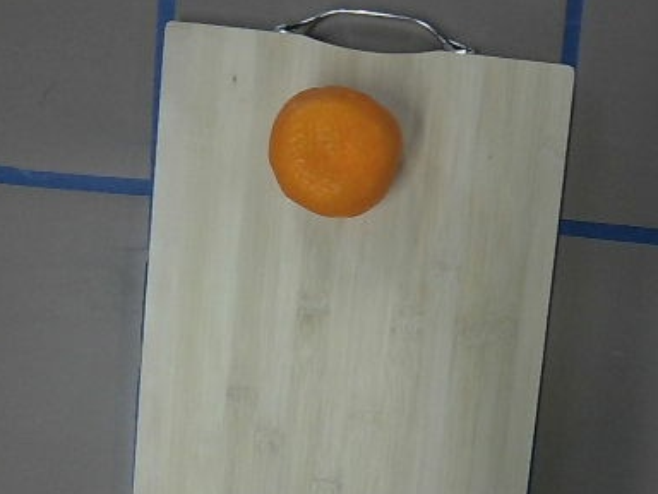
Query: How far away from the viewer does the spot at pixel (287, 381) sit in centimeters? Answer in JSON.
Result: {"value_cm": 49.5}
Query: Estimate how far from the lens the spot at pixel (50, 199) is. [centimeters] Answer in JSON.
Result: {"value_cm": 51.7}
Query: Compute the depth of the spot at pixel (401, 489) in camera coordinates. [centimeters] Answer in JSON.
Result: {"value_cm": 49.0}
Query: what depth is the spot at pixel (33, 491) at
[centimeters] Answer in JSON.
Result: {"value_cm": 53.6}
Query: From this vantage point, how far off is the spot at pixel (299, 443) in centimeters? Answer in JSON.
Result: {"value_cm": 49.7}
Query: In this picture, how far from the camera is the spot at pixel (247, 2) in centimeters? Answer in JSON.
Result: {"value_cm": 49.2}
